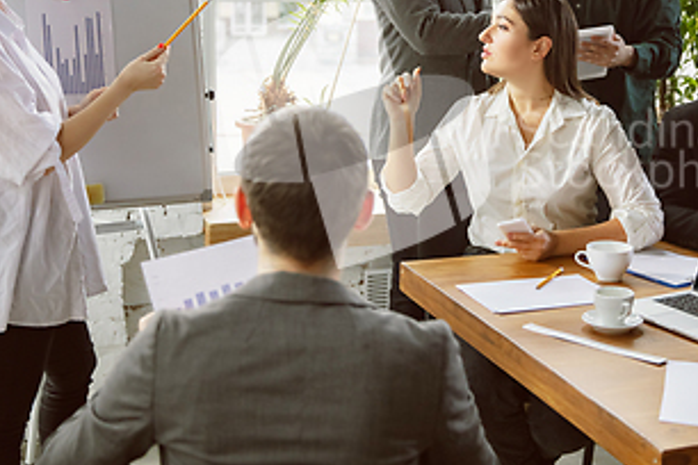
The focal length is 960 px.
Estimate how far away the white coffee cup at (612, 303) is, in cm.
160.6
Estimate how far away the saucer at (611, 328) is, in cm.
161.2
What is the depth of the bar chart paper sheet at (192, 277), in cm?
135.1
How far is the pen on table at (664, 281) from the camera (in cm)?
190.7
